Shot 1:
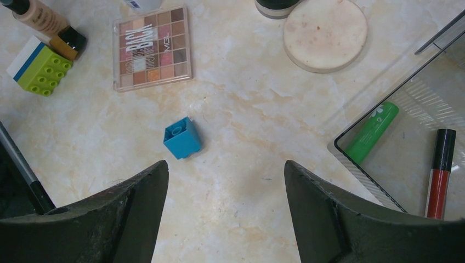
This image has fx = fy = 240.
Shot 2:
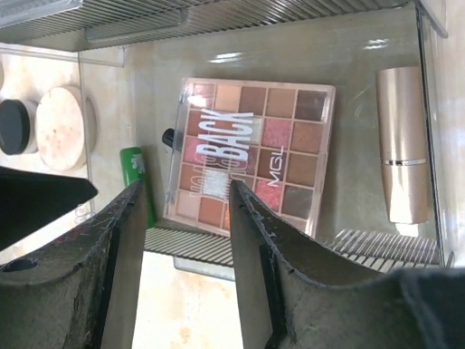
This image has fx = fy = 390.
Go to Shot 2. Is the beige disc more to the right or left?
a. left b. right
a
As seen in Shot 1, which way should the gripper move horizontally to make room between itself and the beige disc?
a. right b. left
b
